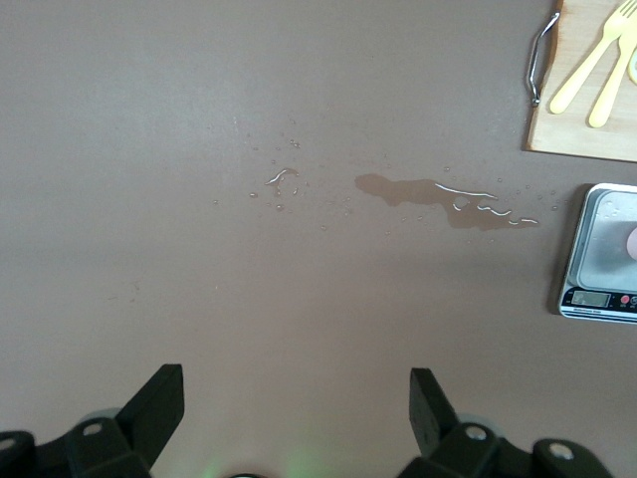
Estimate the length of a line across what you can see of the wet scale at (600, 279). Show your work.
Actual size ≈ 20.2 cm
Edge pixels: (597, 319), (608, 185)
Size in pixels = √((608 - 597)² + (319 - 185)²) = 134 px
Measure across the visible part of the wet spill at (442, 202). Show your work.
Actual size ≈ 27.9 cm
Edge pixels: (355, 183), (538, 225)
Size in pixels = √((538 - 355)² + (225 - 183)²) = 188 px
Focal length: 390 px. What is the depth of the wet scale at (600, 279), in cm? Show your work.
Distance = focal length · actual size / size in pixels = 390 · 20.2 / 134 = 58.8 cm
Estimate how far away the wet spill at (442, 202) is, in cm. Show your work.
Distance = focal length · actual size / size in pixels = 390 · 27.9 / 188 = 57.9 cm
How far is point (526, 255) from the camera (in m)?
0.582
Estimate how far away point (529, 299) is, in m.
0.598
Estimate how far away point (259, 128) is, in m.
0.547
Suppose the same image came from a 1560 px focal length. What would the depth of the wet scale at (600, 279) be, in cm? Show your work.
Distance = focal length · actual size / size in pixels = 1560 · 20.2 / 134 = 235.2 cm
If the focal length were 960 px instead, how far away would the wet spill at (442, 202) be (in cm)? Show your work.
Distance = focal length · actual size / size in pixels = 960 · 27.9 / 188 = 142.5 cm
